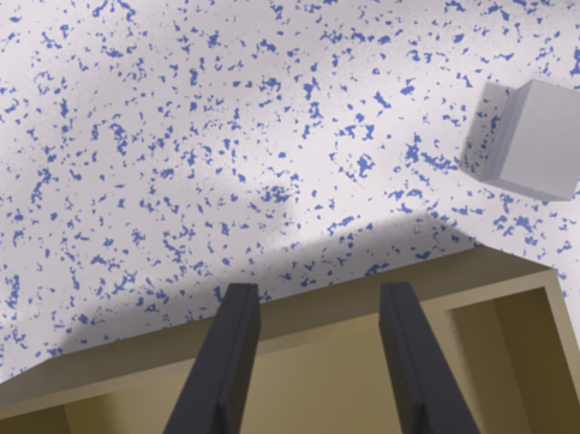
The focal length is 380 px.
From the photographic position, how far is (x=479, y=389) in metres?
0.186

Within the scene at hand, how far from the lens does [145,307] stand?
8.58 inches

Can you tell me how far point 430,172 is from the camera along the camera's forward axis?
0.189m

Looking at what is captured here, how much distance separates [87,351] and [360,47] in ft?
0.718

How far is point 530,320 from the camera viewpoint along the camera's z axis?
0.466 feet

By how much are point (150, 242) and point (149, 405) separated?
0.089m

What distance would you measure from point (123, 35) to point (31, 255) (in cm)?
13.6

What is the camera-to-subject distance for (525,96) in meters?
0.157

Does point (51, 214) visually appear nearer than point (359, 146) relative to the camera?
No

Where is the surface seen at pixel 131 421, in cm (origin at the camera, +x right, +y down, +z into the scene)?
(-8.6, 11.2, 21.9)

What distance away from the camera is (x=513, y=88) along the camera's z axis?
18.0 centimetres

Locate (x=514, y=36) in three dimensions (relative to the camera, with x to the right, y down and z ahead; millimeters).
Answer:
(112, -91, 179)

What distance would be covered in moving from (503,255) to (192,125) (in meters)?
0.167

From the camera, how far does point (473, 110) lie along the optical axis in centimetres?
18.4

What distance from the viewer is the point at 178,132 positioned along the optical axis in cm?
21.1
